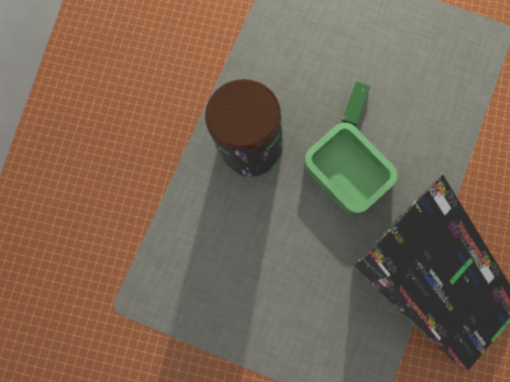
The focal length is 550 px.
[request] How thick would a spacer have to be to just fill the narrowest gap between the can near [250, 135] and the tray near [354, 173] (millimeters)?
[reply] 28 mm.
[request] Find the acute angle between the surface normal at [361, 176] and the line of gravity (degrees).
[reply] 0°.
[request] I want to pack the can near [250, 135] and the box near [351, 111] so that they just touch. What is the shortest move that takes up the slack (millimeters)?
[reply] 71 mm.
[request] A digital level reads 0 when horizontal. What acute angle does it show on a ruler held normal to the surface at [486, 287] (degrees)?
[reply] 50°.
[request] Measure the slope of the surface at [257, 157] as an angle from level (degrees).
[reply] 90°.
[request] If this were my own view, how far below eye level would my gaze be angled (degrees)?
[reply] 77°.
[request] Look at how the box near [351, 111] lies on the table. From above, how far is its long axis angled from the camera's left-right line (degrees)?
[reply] 69°.
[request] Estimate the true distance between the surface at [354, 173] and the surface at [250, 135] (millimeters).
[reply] 155 mm.
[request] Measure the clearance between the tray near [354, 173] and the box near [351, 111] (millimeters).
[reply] 6 mm.
